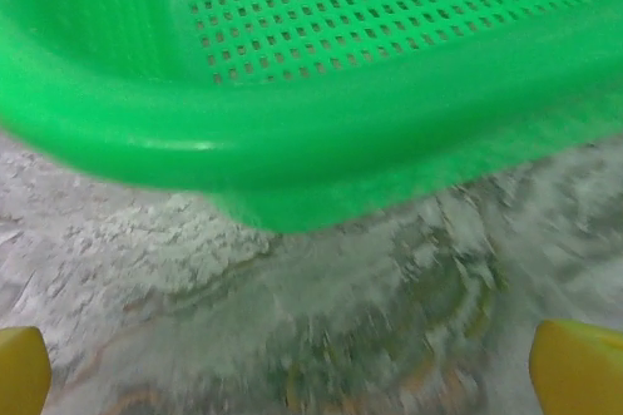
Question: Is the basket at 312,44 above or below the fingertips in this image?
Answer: above

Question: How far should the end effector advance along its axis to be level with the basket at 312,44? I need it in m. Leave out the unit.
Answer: 0.134

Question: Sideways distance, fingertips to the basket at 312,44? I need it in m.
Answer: 0.011 right

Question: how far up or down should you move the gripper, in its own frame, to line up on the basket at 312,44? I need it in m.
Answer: 0.030 up

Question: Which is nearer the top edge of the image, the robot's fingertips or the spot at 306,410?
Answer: the robot's fingertips

